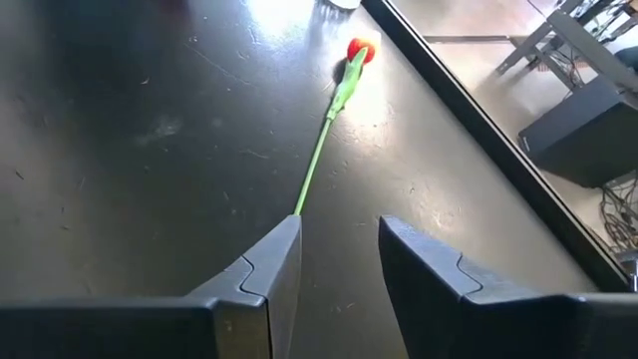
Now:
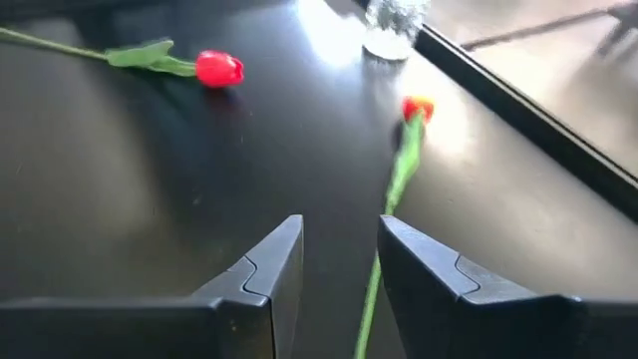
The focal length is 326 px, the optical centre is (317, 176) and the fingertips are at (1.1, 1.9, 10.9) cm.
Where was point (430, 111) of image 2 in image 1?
[371, 54]
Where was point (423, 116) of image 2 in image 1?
[364, 56]
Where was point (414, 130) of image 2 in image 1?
[356, 64]
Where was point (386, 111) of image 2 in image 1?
[332, 49]
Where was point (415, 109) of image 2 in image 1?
[359, 49]
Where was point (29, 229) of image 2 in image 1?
out of view
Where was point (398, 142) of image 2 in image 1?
[341, 74]
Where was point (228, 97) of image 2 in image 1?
out of view
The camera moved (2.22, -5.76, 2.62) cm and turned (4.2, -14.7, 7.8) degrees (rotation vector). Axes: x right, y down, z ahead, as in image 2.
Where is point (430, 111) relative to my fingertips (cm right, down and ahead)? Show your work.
Match in image 1: (371, 54)
Lens distortion: small
Without the rotation = (371, 54) rotated by (-4.2, 14.7, -7.8) degrees = (443, 61)
Shift in y = 61 − 111 = -50 px
Pixels from centre = 61 − 176 = -115 px
Depth = (focal length × move down − pixels from centre × move ahead) ÷ shift = (326 × (-5.76) − (-115) × 2.62) ÷ (-50) = (-1877.76 − (-301.3)) ÷ (-50) = -1576.46 ÷ (-50) = 31.5 cm
Right of the camera = (x − centre x) × depth ÷ focal length = (430 − 317) × 31.5 ÷ 326 = 10.9 cm
Down from the camera = (y − centre y) × depth ÷ focal length = (111 − 176) × 31.5 ÷ 326 = -6.3 cm
From the fingertips = (right, down, depth) − fingertips = (10.9, -6.3, 31.5) − (1.1, 1.9, 10.9) = (9.8, -8.2, 20.6) cm
Would closing now pinch that exact spot? no
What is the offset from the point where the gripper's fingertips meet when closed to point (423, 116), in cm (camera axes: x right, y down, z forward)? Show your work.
Match in image 1: (364, 56)
Lens distortion: small
Without the rotation = (364, 56) rotated by (-4.2, 14.7, -7.8) degrees = (436, 64)
Shift in y = 64 − 116 = -52 px
Pixels from centre = 64 − 176 = -112 px
Depth = (focal length × move down − pixels from centre × move ahead) ÷ shift = (326 × (-5.76) − (-112) × 2.62) ÷ (-52) = (-1877.76 − (-293.44)) ÷ (-52) = -1584.32 ÷ (-52) = 30.5 cm
Right of the camera = (x − centre x) × depth ÷ focal length = (423 − 317) × 30.5 ÷ 326 = 9.9 cm
Down from the camera = (y − centre y) × depth ÷ focal length = (116 − 176) × 30.5 ÷ 326 = -5.6 cm
From the fingertips = (right, down, depth) − fingertips = (9.9, -5.6, 30.5) − (1.1, 1.9, 10.9) = (8.8, -7.5, 19.6) cm
Would closing now pinch that exact spot? no
